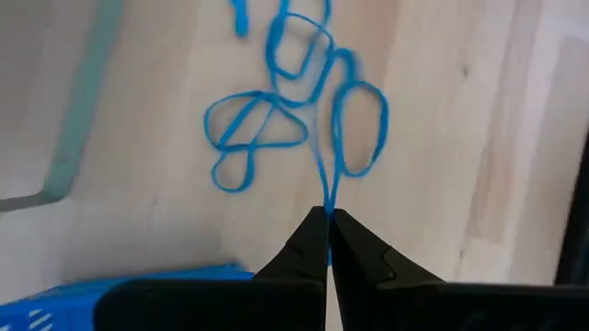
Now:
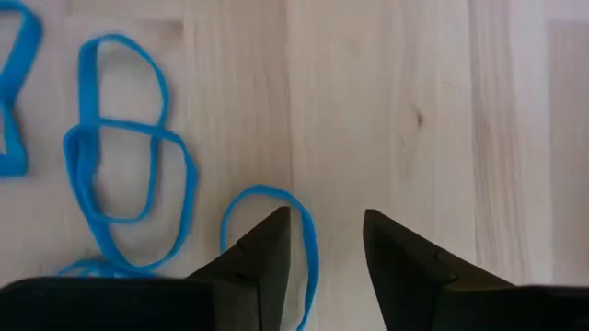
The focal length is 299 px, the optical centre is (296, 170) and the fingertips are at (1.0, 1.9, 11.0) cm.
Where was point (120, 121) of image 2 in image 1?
[300, 16]
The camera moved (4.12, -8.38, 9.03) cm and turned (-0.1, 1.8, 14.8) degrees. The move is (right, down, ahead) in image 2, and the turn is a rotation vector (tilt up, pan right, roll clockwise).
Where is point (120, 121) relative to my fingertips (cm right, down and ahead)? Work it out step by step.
Same point in image 1: (300, 16)
Lens distortion: small
With the camera's turn undone = (300, 16) rotated by (0.1, -1.8, -14.8) degrees = (251, 20)
Shift in x = 251 − 120 = 131 px
Pixels from centre = 251 − 296 = -45 px
Depth = (focal length × move right − pixels from centre × move ahead) / shift = (299 × 4.12 − (-45) × 9.03) / 131 = (1231.88 − (-406.35)) / 131 = 1638.23 / 131 = 12.5 cm
Right of the camera ≈ -7.5 cm
Down from the camera ≈ -2.0 cm
From the fingertips = (right, down, depth) − fingertips = (-7.5, -2.0, 12.5) − (1.0, 1.9, 11.0) = (-8.5, -3.9, 1.5) cm
Would closing now pinch that exact spot? no
